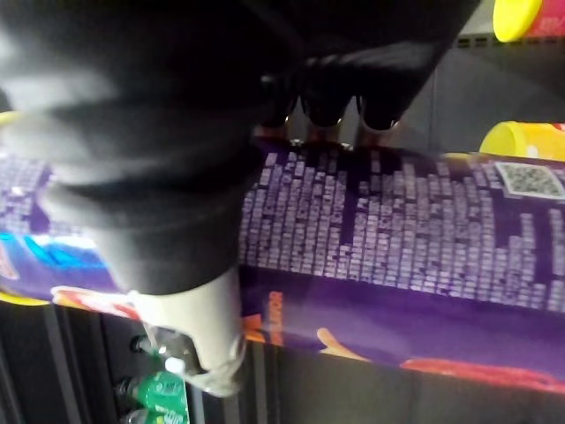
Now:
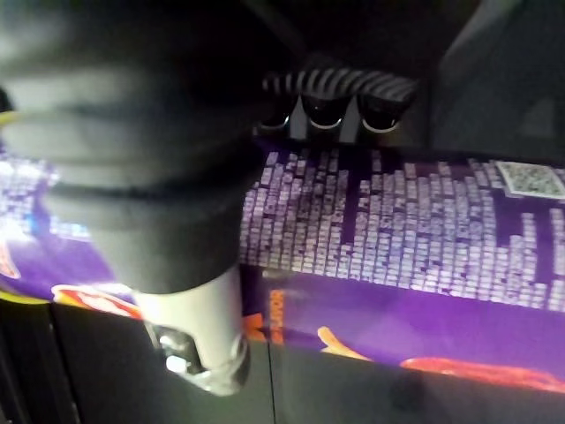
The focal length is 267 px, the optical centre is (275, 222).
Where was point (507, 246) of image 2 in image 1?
moved
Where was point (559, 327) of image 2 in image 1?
moved
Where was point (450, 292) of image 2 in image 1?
moved
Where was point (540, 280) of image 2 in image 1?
moved
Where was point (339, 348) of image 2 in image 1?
on the gripper
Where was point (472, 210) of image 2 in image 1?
moved
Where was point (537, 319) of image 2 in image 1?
moved
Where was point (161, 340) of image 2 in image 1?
on the gripper
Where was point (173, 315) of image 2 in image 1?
on the gripper
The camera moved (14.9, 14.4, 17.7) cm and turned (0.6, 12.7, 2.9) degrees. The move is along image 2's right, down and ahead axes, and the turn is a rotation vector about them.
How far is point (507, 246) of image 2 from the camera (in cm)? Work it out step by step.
Match in image 1: it moved, so can't triangulate
Depth ≈ 7.3 cm
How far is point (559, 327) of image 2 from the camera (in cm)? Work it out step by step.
Match in image 1: it moved, so can't triangulate
Depth ≈ 7.2 cm
